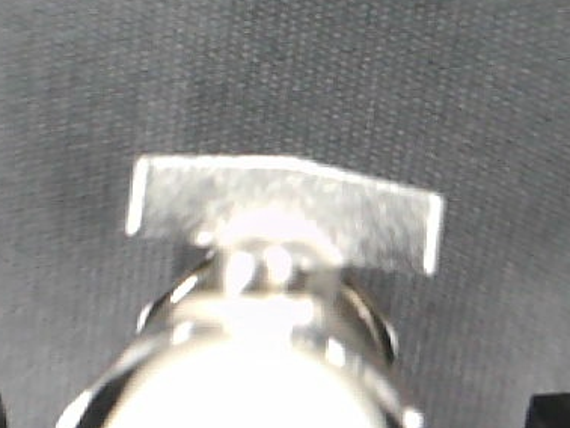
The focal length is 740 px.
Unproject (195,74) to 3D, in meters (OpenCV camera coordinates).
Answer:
(-0.021, -0.033, 0.176)

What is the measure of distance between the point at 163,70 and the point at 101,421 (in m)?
0.102

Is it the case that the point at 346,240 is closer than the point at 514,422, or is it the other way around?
the point at 346,240

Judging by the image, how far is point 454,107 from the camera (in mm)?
173

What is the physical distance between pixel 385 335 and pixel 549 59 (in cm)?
7.2

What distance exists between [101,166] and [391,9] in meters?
0.077

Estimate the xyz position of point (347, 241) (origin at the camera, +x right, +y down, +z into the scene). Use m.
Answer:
(0.010, 0.005, 0.125)

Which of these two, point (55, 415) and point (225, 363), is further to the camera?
point (55, 415)

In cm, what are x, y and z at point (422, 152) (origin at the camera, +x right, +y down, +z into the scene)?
(3.2, -1.4, 17.5)

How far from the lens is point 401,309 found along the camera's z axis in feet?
0.587

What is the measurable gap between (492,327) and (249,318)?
9.3 centimetres

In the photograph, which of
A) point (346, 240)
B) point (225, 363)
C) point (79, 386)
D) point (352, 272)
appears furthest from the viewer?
point (79, 386)

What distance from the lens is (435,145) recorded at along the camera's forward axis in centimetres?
17.5

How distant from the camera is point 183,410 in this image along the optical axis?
0.088 m

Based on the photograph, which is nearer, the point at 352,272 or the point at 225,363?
the point at 225,363

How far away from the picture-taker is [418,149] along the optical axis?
0.573 ft

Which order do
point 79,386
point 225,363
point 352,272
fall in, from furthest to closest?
point 79,386 > point 352,272 > point 225,363

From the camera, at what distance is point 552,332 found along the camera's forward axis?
0.585 ft

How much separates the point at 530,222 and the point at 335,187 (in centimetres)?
7.2

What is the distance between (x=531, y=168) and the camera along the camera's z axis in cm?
17.4

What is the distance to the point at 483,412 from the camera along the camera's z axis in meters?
0.181

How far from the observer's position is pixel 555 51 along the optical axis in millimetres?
171
